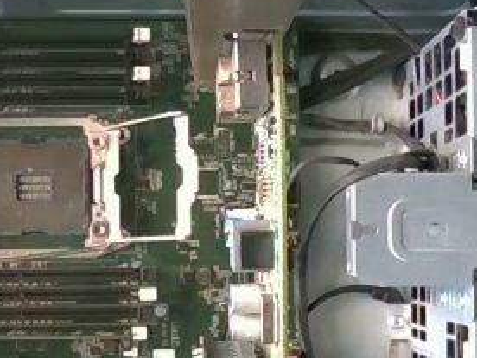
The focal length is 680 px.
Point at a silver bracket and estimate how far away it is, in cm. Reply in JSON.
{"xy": [424, 229], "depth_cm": 29.3}
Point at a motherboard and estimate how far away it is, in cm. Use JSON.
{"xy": [12, 211], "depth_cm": 36.4}
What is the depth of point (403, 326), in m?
0.388
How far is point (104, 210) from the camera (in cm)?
36.4
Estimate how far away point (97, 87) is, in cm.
36.6
